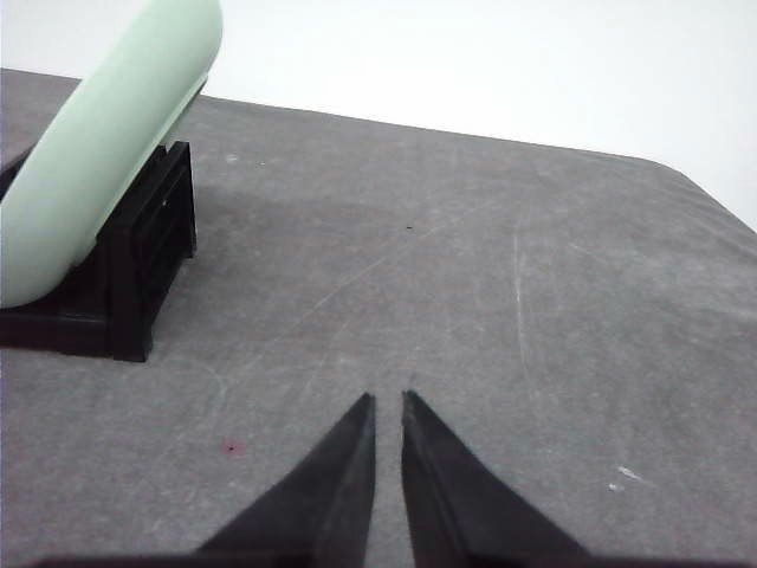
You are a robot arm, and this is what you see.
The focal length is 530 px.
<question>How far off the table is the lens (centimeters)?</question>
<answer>20.7 cm</answer>
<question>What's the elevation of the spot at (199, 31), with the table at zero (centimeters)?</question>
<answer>15.8 cm</answer>
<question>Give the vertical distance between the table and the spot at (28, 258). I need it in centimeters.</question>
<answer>7.8 cm</answer>
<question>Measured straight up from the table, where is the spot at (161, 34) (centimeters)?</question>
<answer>16.0 cm</answer>
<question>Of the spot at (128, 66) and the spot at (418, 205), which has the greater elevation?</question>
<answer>The spot at (128, 66)</answer>
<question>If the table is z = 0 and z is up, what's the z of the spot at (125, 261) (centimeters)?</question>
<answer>6.0 cm</answer>
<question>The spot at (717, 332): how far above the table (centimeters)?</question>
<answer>0.0 cm</answer>
